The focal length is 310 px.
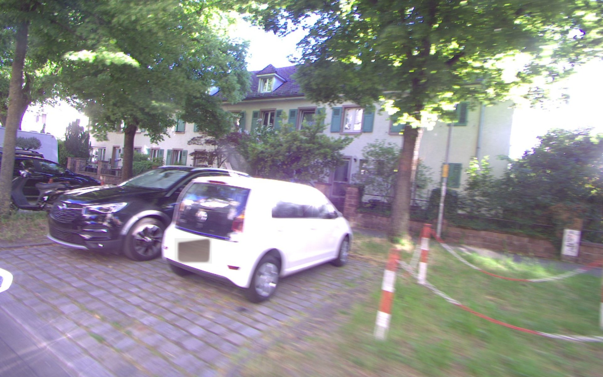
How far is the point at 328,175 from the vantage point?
14301 mm

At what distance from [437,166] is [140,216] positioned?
13224mm

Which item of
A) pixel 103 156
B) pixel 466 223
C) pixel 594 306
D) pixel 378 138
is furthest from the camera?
pixel 103 156

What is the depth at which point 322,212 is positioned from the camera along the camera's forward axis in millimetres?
5204

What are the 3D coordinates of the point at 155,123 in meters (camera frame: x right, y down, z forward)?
(-6.99, -3.36, 14.71)

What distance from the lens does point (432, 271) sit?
579cm

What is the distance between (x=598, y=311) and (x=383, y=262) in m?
3.30

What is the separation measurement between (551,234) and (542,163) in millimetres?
3124

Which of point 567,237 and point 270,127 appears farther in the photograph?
point 270,127

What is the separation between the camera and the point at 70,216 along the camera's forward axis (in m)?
4.76

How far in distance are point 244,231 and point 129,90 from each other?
5.46 metres

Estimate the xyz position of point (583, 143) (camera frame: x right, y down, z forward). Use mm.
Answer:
(9191, -1683, 10145)

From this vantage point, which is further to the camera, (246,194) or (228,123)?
(228,123)

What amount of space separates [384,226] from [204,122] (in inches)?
386

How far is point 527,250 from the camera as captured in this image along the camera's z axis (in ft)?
30.9

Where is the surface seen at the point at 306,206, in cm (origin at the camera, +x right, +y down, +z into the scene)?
(5, 14, 469)

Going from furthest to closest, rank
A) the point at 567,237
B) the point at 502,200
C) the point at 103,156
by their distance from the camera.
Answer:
the point at 103,156, the point at 502,200, the point at 567,237

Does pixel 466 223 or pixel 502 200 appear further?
pixel 466 223

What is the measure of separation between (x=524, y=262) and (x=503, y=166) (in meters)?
6.82

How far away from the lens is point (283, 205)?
4.17 metres

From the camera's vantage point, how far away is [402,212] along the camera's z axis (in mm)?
8025

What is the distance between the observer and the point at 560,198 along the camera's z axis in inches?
414

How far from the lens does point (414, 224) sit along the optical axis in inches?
439
